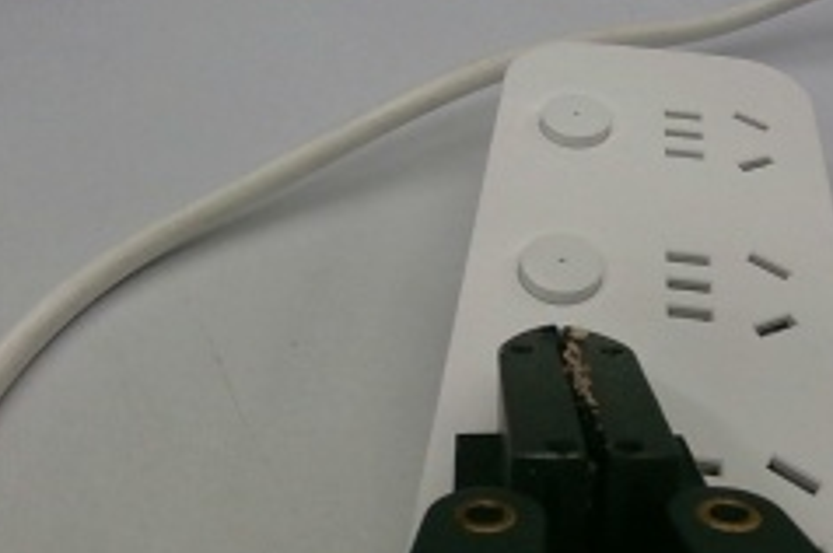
Let me know whether the round button located at (x=561, y=267) exceeds 0.03 metres in width. (yes/no) -> no
What's the distance to the round button located at (x=561, y=267) from the camera position? Round it. -> 0.13 metres
